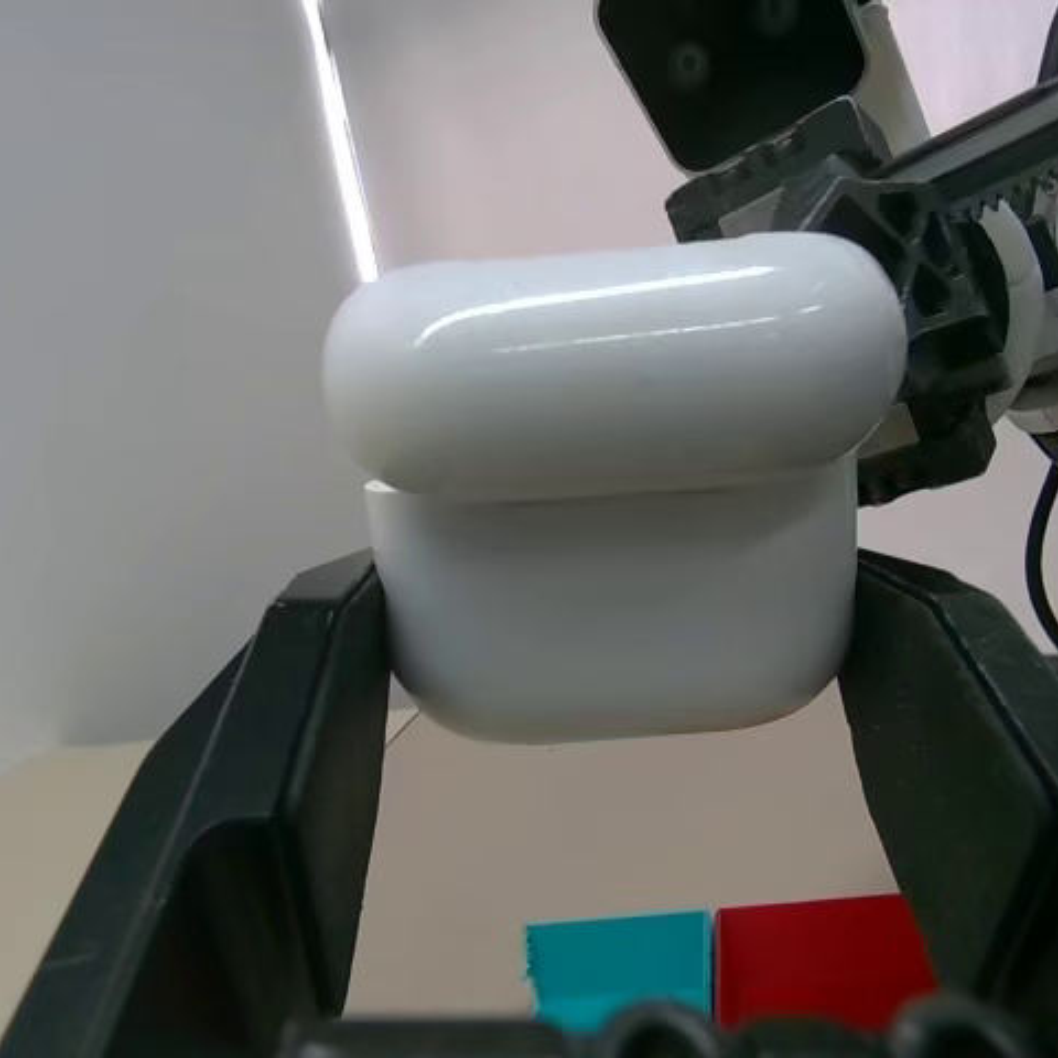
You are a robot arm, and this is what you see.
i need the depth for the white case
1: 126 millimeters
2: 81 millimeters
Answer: 2
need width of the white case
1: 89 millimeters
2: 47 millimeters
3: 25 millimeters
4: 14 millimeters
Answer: 2
